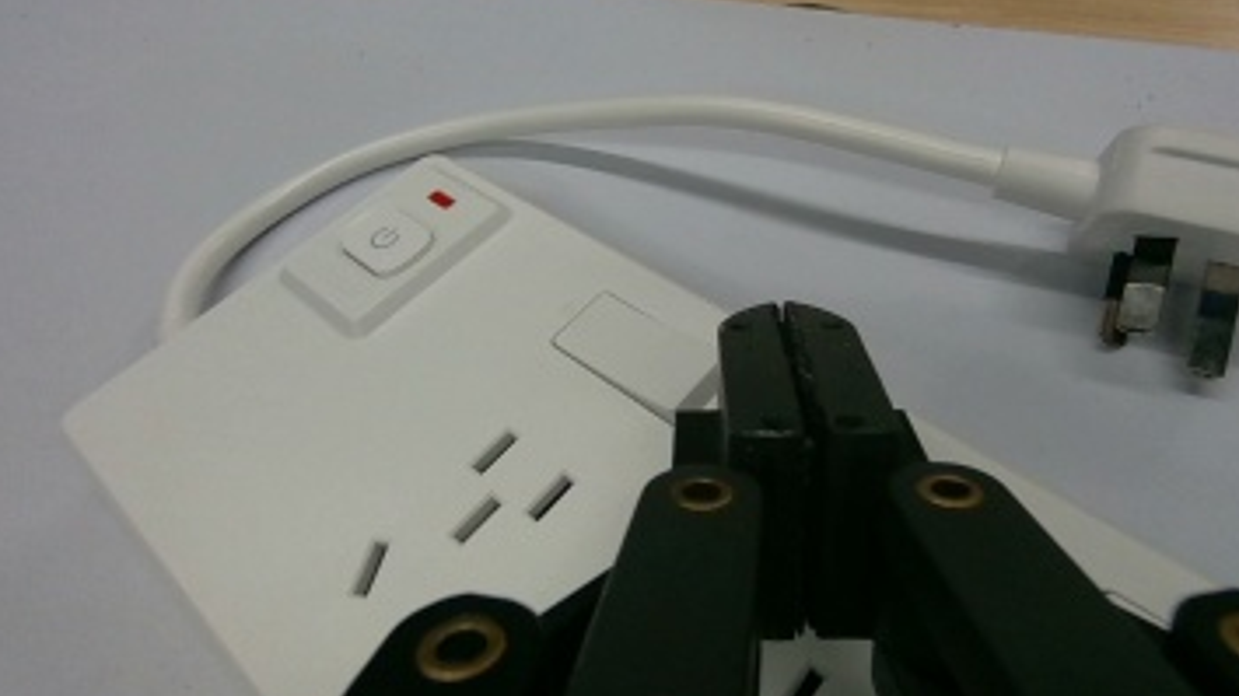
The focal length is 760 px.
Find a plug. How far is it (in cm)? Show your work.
Position in the image: (1205, 208)
Opposite edges: (1145, 330), (1180, 130)
Size in the image = sqrt((1180 - 1145)^2 + (330 - 130)^2) = 203 px
True size ≈ 3.4 cm
Distance = focal length * true size / size in the image = 760 * 3.4 / 203 = 12.7 cm
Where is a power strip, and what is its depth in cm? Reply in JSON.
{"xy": [379, 449], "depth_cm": 11.7}
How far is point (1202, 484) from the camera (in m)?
0.13
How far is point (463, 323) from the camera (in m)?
0.13
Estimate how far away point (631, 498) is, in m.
0.10
